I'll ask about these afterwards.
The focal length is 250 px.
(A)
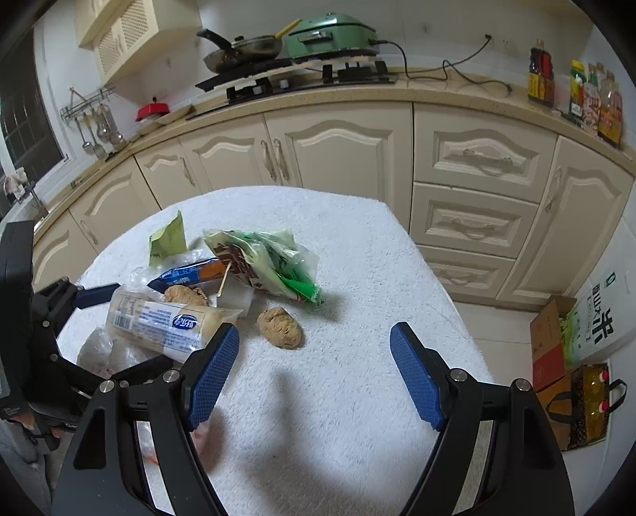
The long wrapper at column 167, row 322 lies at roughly 5.2 in from the camera.
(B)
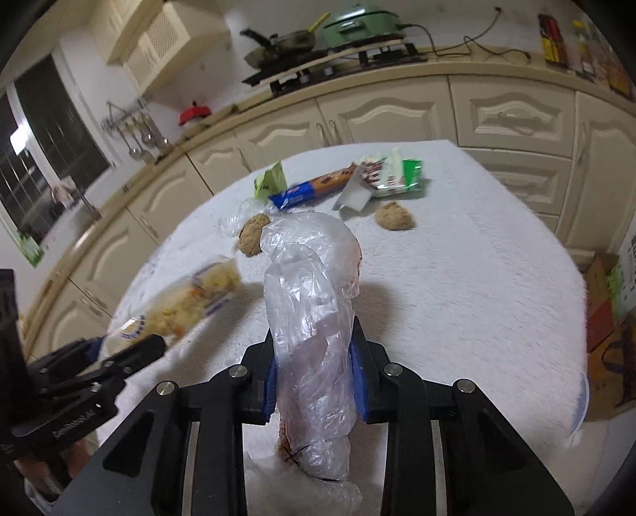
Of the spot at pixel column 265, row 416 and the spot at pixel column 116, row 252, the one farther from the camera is the spot at pixel column 116, row 252.
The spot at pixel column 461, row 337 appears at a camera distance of 4.3 in.
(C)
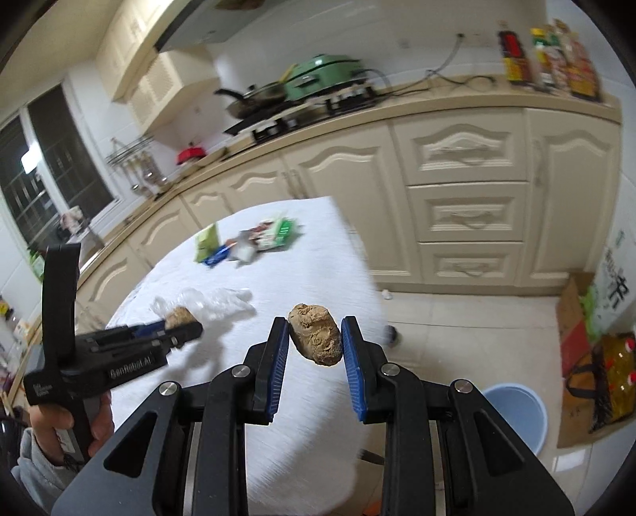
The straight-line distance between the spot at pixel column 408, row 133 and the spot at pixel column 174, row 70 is 50.5 in.
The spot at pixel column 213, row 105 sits 50.9 in from the camera.
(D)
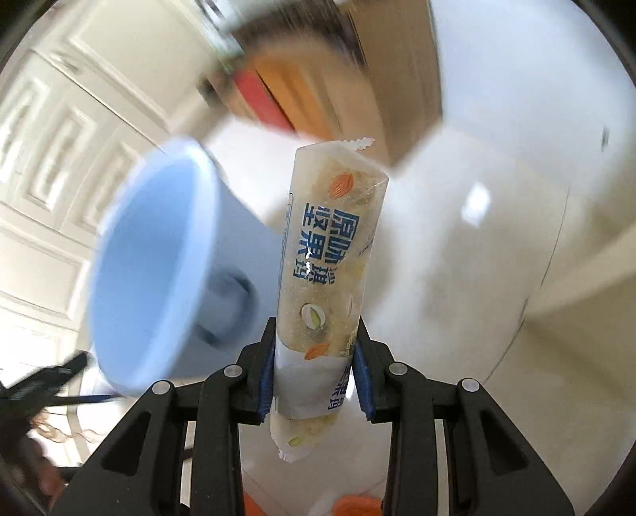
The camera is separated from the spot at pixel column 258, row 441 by 12.8 in.
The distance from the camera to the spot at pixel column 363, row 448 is 10.4 in.
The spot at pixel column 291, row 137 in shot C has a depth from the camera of 27.8 in.
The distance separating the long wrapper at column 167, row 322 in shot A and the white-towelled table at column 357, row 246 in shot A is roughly 5.9 in.
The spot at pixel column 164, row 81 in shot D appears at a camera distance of 17.8 in.
